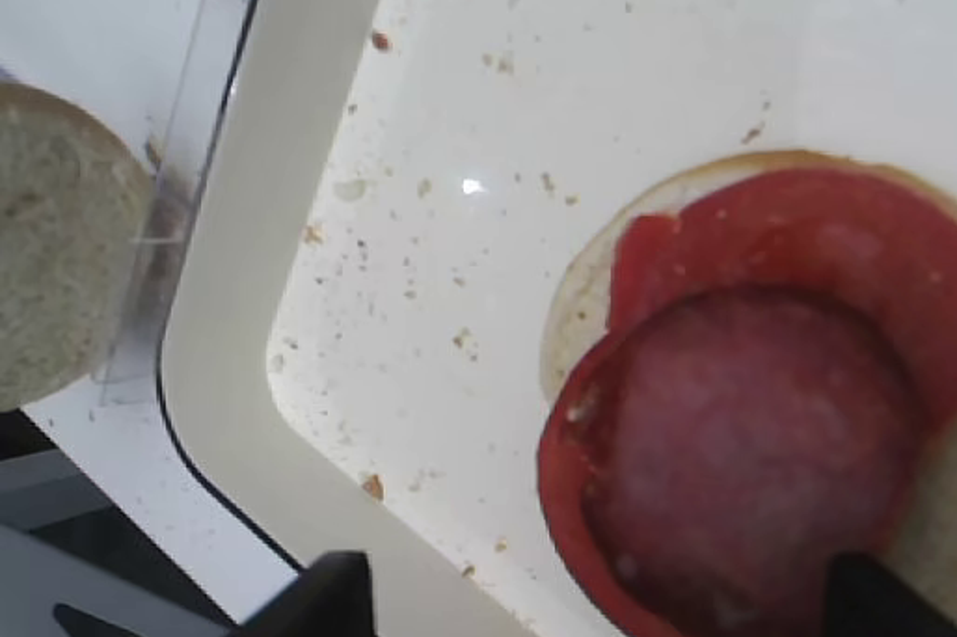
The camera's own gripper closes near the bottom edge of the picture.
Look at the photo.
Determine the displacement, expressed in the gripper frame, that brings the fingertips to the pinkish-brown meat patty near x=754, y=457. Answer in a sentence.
Head 24 mm right, 12 mm up and 24 mm forward.
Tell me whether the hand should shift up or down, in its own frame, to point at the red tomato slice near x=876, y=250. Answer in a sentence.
In the tool frame, the vertical direction toward the red tomato slice near x=876, y=250 is up.
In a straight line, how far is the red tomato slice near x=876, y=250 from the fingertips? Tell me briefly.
Something like 67 mm.
